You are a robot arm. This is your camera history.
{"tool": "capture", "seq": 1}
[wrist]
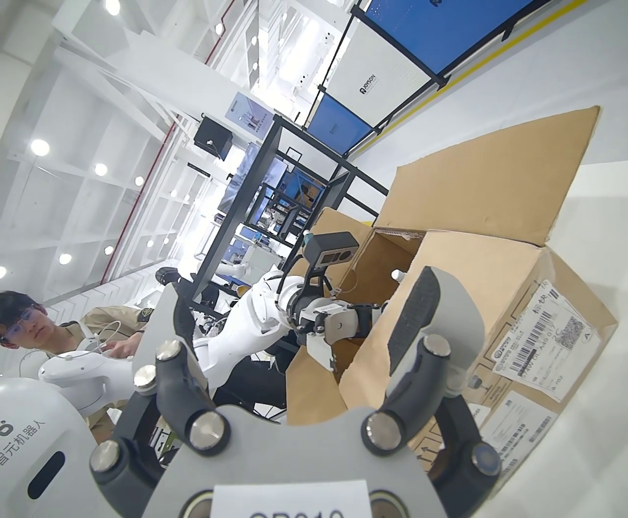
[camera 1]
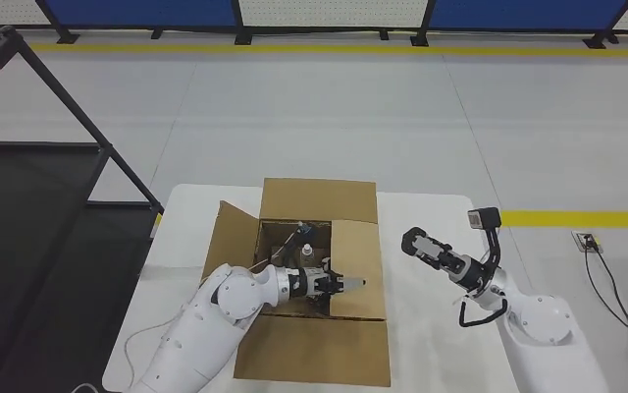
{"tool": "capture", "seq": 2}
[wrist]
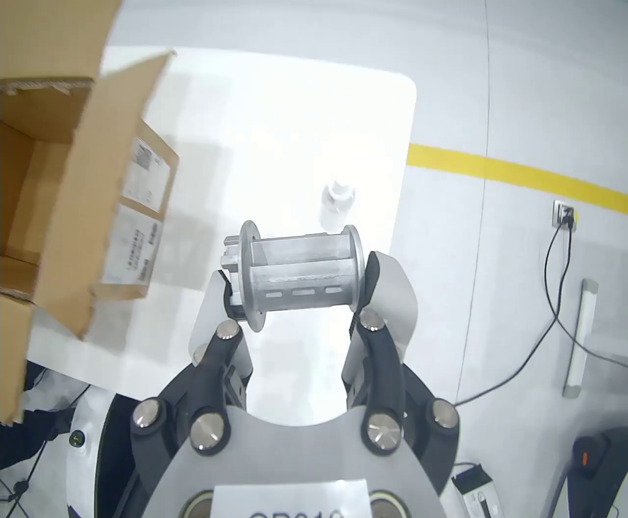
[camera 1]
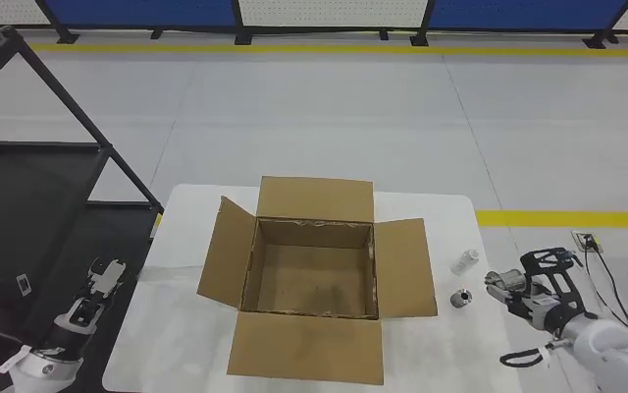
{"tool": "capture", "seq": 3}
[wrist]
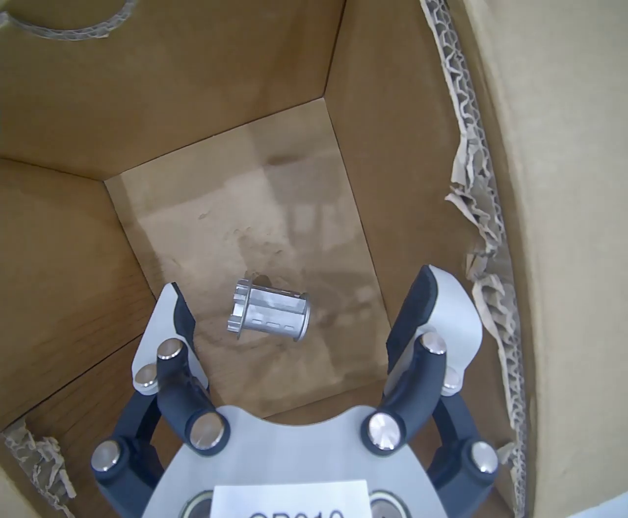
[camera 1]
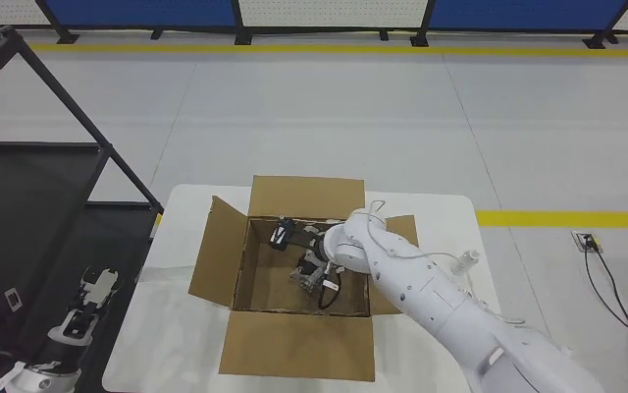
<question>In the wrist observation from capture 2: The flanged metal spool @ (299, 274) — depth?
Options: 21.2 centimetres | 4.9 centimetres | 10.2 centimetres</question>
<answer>10.2 centimetres</answer>
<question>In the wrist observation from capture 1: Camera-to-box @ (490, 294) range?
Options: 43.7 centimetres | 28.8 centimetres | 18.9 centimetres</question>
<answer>18.9 centimetres</answer>
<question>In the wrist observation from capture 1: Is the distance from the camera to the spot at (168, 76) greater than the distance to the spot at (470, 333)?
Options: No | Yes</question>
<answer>Yes</answer>
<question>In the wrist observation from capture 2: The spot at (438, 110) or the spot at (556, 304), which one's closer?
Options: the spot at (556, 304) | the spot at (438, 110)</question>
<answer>the spot at (556, 304)</answer>
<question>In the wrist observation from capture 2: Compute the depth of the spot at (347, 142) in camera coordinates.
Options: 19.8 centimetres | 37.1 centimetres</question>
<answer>37.1 centimetres</answer>
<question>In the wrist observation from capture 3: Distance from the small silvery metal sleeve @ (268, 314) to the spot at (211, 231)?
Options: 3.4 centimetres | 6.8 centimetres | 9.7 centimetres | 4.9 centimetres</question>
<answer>9.7 centimetres</answer>
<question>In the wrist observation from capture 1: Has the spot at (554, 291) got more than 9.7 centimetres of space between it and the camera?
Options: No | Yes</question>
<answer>Yes</answer>
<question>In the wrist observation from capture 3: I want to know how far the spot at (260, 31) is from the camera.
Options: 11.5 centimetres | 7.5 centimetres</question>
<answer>11.5 centimetres</answer>
